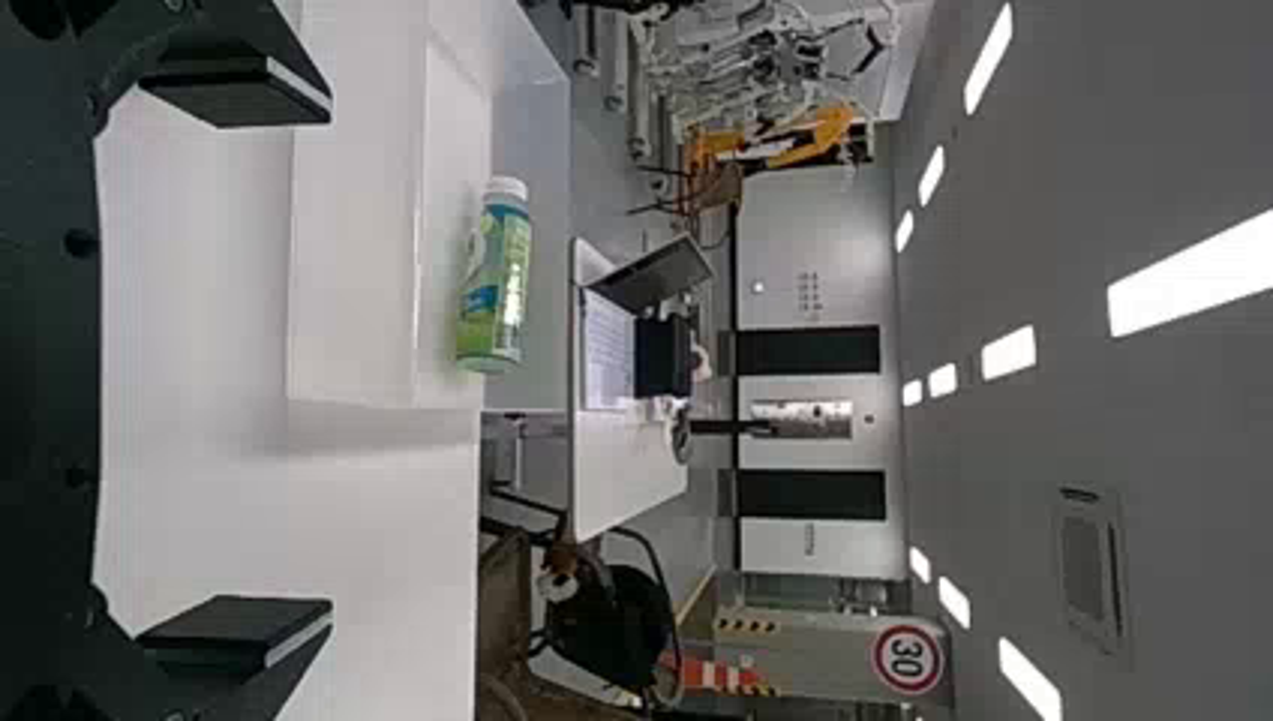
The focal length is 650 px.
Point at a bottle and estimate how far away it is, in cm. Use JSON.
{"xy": [493, 295], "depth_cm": 56.9}
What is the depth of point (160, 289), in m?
0.319
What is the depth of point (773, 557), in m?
7.408
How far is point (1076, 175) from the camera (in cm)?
356.8
